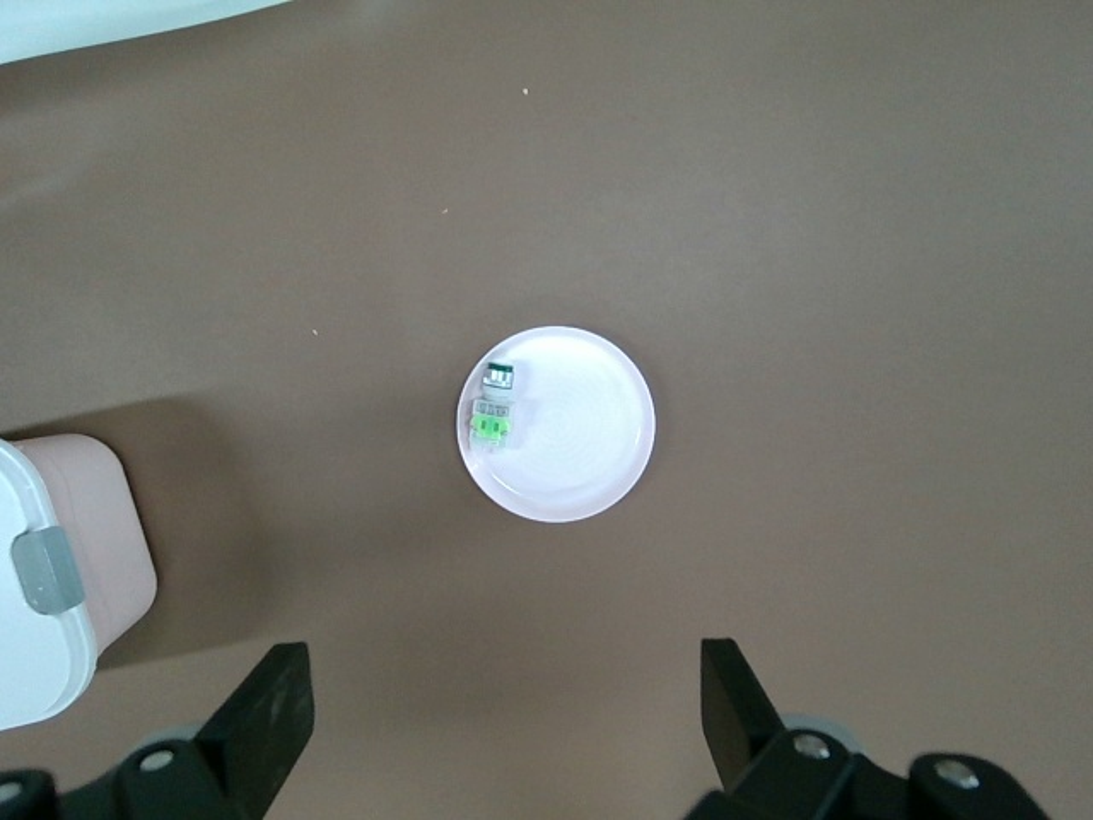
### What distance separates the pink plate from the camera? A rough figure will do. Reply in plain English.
It's roughly 25in from the lens.

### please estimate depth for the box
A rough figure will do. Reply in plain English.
About 20in.

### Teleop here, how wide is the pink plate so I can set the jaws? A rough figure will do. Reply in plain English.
7in, roughly.

